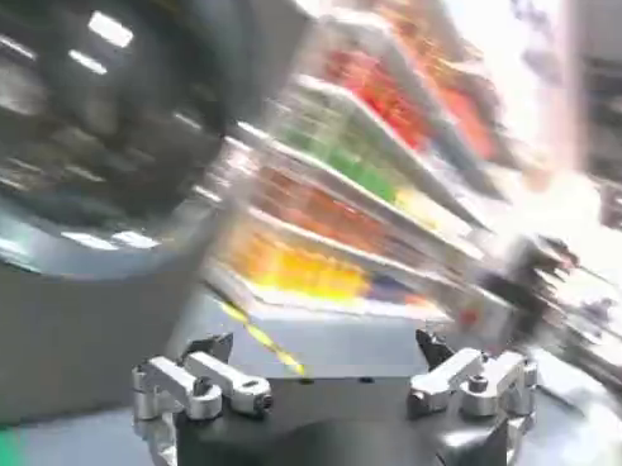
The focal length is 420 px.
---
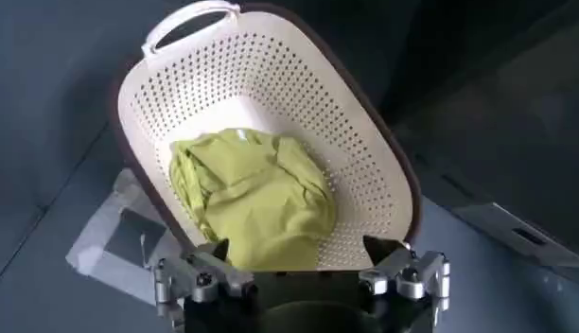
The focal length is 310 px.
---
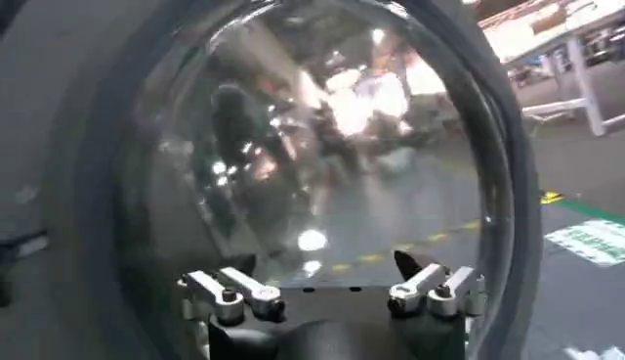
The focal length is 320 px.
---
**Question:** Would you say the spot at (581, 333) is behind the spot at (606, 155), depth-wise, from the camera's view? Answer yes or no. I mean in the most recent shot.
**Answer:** no

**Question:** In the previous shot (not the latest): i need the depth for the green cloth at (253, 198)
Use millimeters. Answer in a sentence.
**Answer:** Its depth is about 524 millimeters.

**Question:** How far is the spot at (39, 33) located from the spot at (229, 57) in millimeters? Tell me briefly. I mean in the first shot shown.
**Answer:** ~299 millimeters

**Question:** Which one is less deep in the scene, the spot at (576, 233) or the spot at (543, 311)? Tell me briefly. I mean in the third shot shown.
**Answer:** Going with the spot at (543, 311).

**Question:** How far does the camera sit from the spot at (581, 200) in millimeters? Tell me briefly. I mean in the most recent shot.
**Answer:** Around 1444 millimeters.

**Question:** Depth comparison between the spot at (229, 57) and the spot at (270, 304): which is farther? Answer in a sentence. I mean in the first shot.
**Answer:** It's the spot at (270, 304).

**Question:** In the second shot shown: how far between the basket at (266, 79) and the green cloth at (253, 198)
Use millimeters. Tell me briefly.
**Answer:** 202 millimeters or so.

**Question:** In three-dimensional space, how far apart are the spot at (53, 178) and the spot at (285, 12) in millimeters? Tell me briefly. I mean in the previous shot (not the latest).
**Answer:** approx 455 millimeters

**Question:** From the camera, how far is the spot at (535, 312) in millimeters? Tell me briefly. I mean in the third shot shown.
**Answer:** About 875 millimeters.

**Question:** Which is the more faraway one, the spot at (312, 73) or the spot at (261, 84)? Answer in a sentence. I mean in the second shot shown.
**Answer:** I think the spot at (261, 84).

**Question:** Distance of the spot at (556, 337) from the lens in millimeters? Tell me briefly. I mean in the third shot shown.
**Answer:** 767 millimeters.

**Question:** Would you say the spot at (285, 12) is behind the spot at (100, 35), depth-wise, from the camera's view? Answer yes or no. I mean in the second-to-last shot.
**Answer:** no

